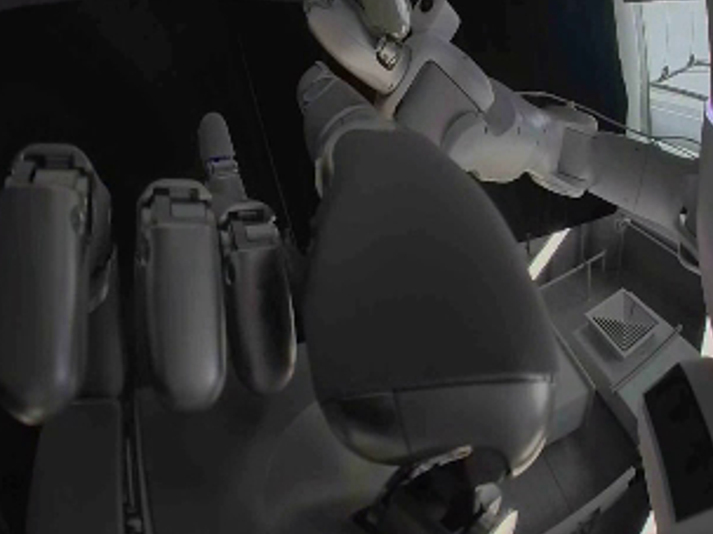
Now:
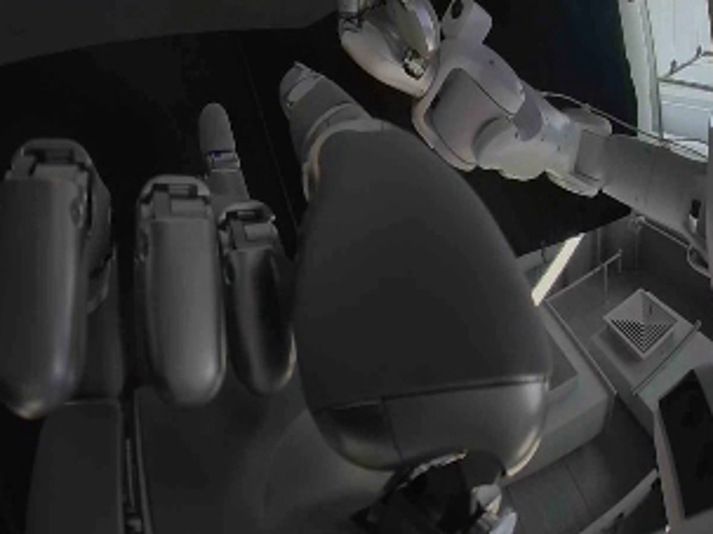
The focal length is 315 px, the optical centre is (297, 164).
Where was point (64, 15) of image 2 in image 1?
out of view
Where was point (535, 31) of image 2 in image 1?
[529, 22]
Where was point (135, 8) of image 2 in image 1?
out of view
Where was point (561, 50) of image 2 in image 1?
[554, 43]
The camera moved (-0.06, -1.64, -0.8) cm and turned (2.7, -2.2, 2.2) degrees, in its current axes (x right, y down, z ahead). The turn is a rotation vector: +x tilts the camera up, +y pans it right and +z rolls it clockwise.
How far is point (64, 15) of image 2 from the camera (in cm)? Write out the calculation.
Match in image 1: out of view, so can't triangulate
Estimated depth: about 22.3 cm
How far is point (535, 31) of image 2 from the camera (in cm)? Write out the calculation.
Match in image 1: (529, 22)
Lens distortion: too large to triangulate
Estimated depth: about 92.9 cm
